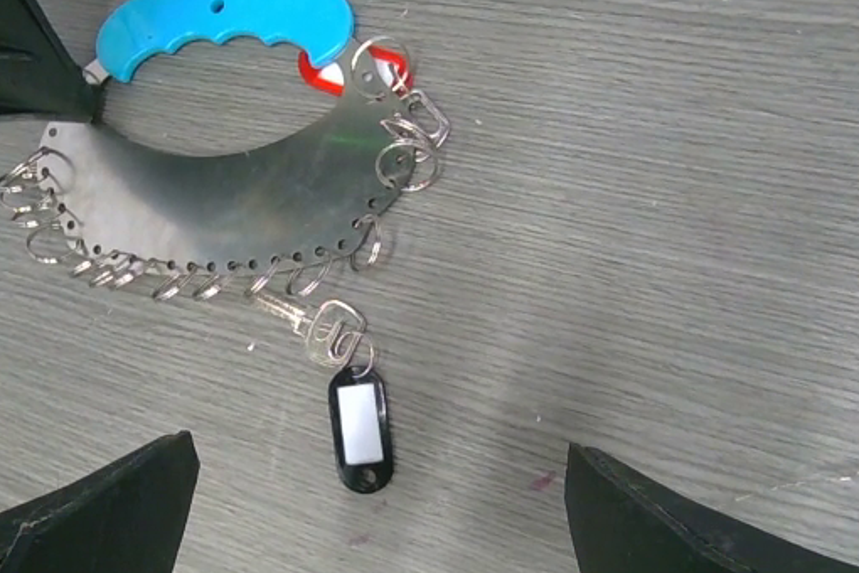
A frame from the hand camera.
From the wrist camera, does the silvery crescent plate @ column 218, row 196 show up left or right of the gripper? Left.
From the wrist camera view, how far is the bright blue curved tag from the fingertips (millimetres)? 211 mm.
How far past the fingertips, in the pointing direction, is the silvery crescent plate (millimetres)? 149 mm.
